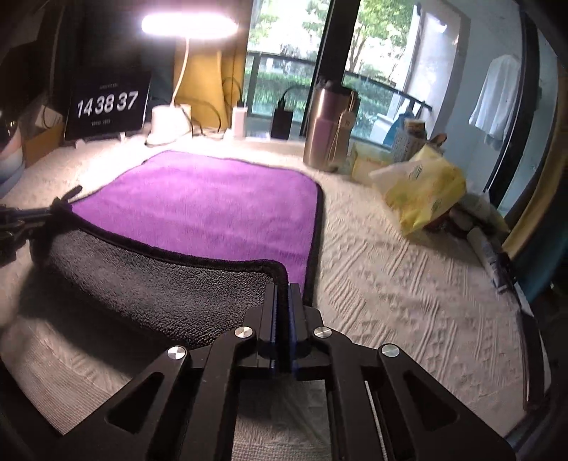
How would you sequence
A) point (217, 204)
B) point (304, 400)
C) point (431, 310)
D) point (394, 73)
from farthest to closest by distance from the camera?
point (394, 73)
point (217, 204)
point (431, 310)
point (304, 400)

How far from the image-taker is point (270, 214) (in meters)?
0.242

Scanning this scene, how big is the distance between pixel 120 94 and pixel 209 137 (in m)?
0.283

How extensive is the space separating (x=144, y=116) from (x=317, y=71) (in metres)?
0.452

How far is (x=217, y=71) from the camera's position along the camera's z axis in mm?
347

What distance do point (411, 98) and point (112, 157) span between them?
92.35 inches

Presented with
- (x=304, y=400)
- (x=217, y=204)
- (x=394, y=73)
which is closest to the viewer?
(x=304, y=400)

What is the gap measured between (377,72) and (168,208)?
2596 mm

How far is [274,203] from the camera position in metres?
0.261

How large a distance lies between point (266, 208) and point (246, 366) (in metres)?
0.199

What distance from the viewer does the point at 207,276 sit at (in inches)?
5.61

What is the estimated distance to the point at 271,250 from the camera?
7.81 inches

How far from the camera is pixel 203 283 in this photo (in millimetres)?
137

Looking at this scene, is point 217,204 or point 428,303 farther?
point 217,204

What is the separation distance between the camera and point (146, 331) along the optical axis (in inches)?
3.90

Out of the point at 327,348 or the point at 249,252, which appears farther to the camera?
the point at 249,252

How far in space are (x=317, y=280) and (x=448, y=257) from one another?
20.8 cm

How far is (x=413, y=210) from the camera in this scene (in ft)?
0.810

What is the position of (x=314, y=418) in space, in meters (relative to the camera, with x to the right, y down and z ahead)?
(0.020, 0.113, 0.095)

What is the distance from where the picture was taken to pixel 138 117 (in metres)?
0.382

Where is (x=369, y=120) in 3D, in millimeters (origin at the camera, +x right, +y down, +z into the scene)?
(975, -1247, 2061)

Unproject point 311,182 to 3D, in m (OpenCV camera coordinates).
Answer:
(0.046, -0.075, 0.323)

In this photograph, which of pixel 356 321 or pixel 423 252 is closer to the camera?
pixel 356 321
